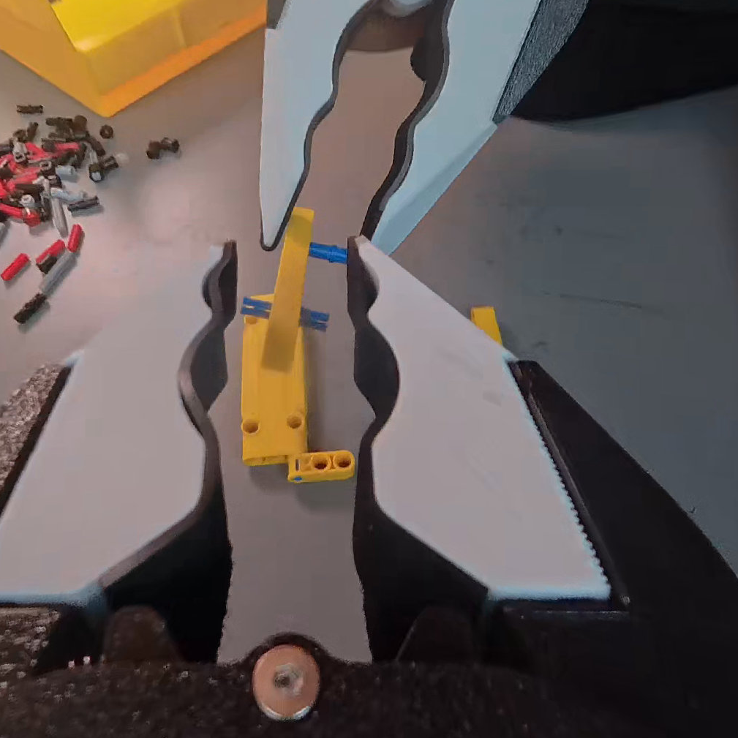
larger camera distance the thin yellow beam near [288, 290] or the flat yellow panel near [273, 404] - The flat yellow panel
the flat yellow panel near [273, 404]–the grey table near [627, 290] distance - 15.1 cm
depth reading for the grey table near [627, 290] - 25.2 cm
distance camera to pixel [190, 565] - 7.1 cm
